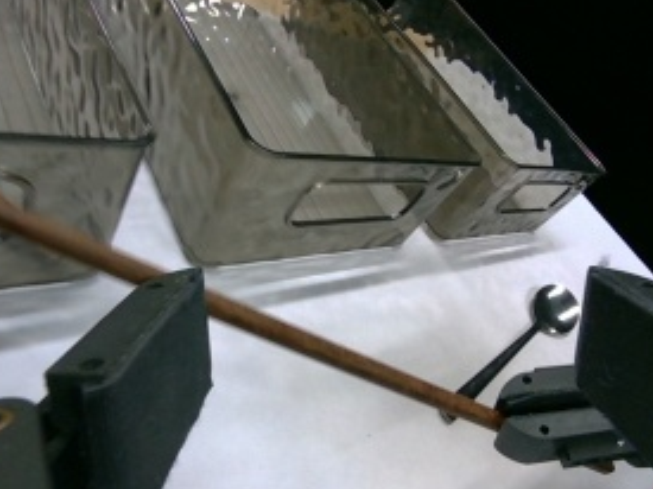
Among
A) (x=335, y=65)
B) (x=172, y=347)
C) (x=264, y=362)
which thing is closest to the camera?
(x=172, y=347)

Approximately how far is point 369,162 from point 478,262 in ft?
0.574

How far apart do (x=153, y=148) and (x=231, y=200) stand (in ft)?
0.238

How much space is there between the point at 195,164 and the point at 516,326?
23.7 centimetres

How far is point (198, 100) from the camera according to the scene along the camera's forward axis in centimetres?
22.0

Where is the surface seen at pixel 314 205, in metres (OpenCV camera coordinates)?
(-0.007, -0.023, 0.313)

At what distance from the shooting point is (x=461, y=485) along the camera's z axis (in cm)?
23.6

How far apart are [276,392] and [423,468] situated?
0.077 meters

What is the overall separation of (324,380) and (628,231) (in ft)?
3.589

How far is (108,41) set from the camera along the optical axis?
191mm

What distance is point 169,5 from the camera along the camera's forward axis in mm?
232

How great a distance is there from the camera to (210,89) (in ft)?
0.690

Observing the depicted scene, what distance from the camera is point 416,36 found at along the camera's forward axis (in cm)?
53.4

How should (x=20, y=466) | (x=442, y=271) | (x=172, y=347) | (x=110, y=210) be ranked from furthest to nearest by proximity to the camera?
(x=442, y=271)
(x=110, y=210)
(x=172, y=347)
(x=20, y=466)

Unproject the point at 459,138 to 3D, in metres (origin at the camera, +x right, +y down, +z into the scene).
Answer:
(0.078, -0.062, 0.301)

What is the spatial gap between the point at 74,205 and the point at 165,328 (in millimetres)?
116

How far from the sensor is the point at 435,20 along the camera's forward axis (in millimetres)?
514

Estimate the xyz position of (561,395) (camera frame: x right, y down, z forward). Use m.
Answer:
(0.077, 0.049, 0.162)

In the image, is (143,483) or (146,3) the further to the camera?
(146,3)

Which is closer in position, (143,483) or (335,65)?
(143,483)

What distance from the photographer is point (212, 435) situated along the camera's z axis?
7.70 inches

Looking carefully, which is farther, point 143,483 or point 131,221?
point 131,221

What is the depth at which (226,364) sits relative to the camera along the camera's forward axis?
0.718 feet
